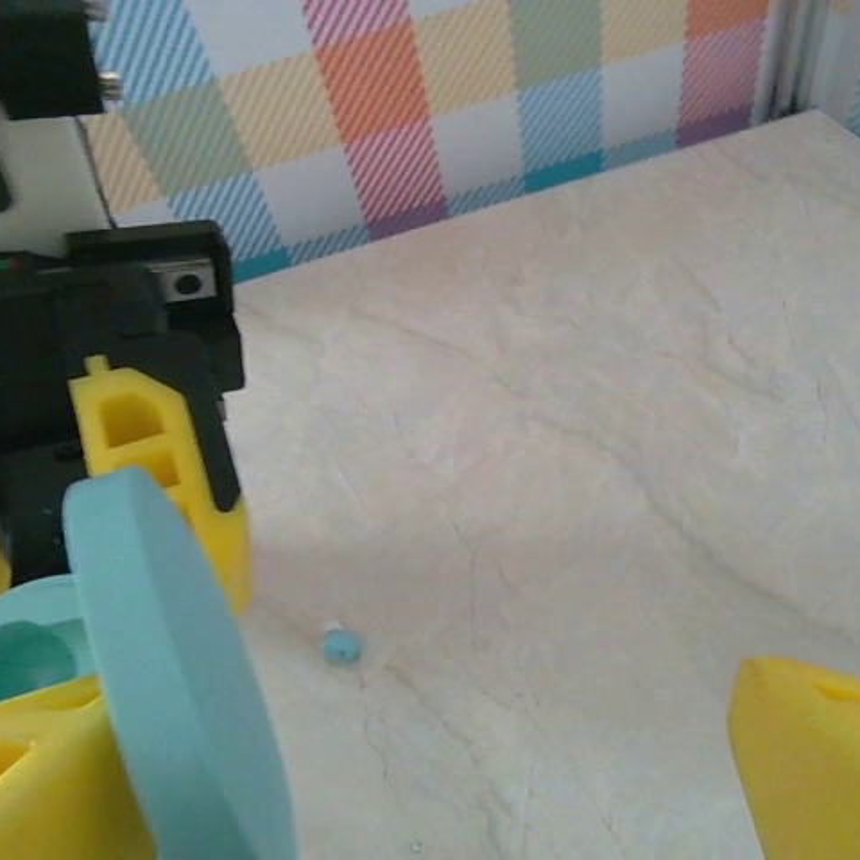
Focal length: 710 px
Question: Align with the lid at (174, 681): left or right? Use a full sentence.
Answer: Measured against the claw, the lid at (174, 681) lies left.

